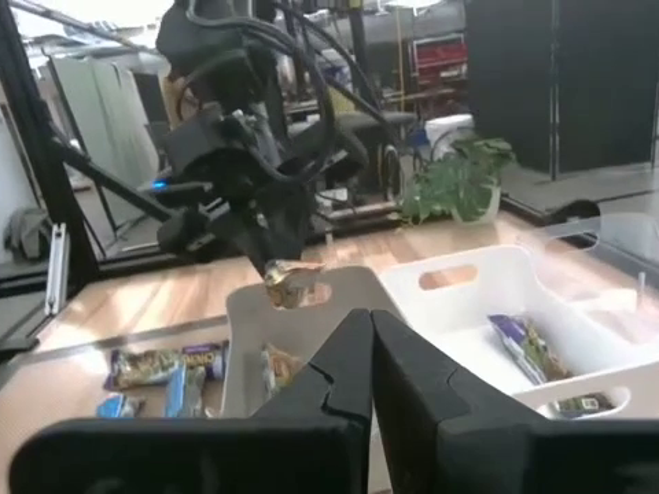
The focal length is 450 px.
- Depth estimate for the surface at (607, 36), please. (in inches) No need to be exact. Reply in plain English.
- It's about 122 inches away.
- Is the surface at (118, 283) more remote from the camera than the surface at (51, 347)?
- Yes.
- how far the surface at (482, 121) from the surface at (183, 317)
(in inches) No need to be exact. Reply in plain English.
- Looks like 134 inches.
